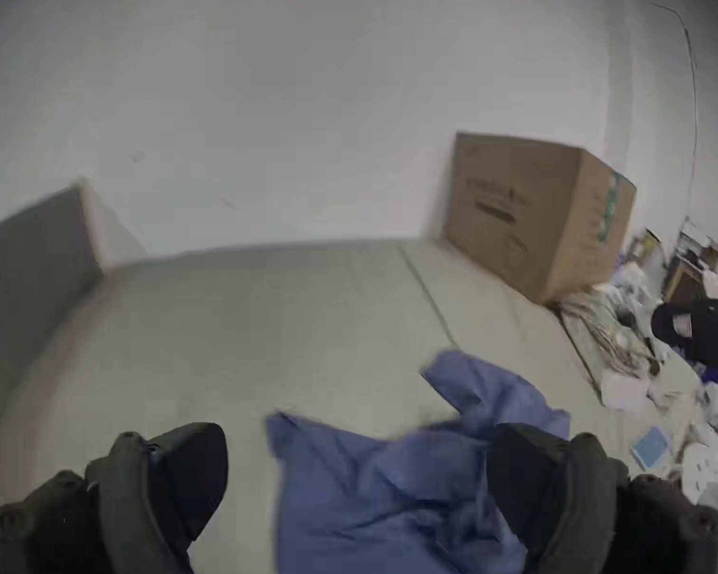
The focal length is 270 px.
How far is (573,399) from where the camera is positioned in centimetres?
39.3

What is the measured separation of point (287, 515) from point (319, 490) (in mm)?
53

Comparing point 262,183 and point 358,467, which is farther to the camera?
point 262,183

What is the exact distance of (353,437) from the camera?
0.33 m

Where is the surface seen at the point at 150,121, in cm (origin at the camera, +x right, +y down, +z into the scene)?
(-71.5, -58.4, 63.3)

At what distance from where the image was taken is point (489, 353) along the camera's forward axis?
1.697ft

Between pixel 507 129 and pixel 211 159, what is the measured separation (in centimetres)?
127.3

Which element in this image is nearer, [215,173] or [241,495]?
[241,495]

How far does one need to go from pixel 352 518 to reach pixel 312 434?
12.9 centimetres

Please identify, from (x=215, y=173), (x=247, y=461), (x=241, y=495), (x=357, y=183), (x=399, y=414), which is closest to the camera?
(x=241, y=495)

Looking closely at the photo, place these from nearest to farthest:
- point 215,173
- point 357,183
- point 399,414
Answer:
point 399,414 < point 215,173 < point 357,183

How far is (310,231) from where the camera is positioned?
102.4 cm

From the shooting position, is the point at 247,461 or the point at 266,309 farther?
the point at 266,309

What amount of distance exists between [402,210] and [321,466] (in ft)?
3.28

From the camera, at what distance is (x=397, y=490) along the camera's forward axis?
0.27 meters

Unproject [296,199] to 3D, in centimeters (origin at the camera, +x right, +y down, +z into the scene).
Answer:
(-22.9, -32.6, 94.9)

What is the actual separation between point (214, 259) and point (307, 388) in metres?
0.67

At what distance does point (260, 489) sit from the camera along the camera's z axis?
0.26 metres

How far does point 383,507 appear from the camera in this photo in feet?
0.82

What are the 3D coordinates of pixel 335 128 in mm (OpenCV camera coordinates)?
(-83, -568, 862)

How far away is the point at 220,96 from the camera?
68.5 centimetres

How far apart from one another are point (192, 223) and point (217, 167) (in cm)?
22.8

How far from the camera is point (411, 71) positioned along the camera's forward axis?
2.664 ft
